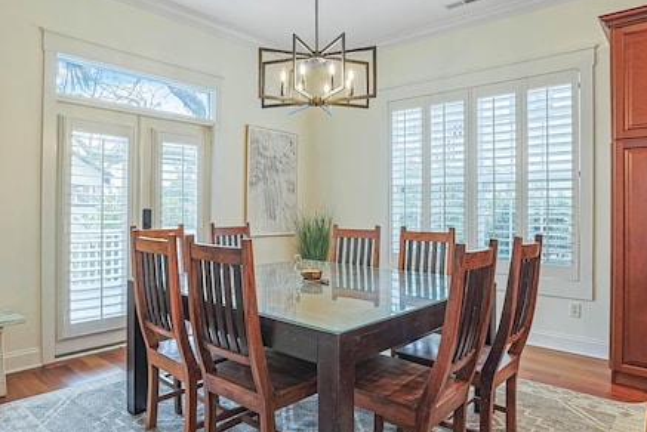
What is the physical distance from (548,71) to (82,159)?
393 centimetres

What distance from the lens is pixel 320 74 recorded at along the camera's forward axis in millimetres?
4247

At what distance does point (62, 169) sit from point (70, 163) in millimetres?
75

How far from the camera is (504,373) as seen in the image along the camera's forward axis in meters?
2.25

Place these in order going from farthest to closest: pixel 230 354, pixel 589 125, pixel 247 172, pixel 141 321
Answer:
pixel 247 172 > pixel 589 125 > pixel 141 321 > pixel 230 354

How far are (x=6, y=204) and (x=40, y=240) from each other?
1.13 feet

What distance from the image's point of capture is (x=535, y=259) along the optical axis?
2.27 metres

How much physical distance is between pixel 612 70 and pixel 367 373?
2.79 meters

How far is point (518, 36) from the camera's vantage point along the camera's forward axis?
170 inches

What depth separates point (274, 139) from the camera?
17.0ft

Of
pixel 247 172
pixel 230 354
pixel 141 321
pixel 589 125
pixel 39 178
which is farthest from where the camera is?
pixel 247 172

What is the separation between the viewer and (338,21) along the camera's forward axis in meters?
4.50

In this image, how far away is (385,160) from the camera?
5.09 meters

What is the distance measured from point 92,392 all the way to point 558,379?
314 centimetres

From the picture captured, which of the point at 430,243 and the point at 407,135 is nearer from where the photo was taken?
the point at 430,243

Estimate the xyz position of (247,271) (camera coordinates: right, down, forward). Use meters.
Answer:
(-0.29, 0.21, 1.75)

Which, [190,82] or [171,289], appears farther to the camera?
[190,82]

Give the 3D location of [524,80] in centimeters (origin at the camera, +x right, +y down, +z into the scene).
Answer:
(173, -119, 427)

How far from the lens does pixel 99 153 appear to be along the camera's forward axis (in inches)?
141

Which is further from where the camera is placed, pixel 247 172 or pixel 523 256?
pixel 247 172

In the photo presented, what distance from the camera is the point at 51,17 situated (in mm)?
3237

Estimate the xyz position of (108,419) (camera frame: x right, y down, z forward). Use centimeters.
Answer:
(-119, 112, 244)

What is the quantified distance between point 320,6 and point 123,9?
5.57 feet
